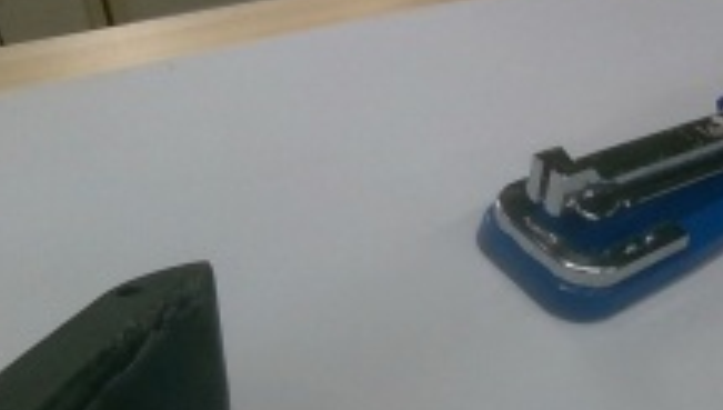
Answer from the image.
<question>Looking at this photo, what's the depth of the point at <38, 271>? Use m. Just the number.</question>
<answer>0.241</answer>
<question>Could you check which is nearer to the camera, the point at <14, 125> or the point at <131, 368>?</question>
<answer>point at <131, 368></answer>
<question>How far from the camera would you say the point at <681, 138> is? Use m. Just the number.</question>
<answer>0.235</answer>
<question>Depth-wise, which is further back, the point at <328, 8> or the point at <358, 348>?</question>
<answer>point at <328, 8></answer>
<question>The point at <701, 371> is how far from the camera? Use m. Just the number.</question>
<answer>0.193</answer>
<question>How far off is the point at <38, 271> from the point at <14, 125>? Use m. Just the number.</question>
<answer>0.094</answer>
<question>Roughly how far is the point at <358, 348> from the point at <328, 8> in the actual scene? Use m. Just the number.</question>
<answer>0.306</answer>
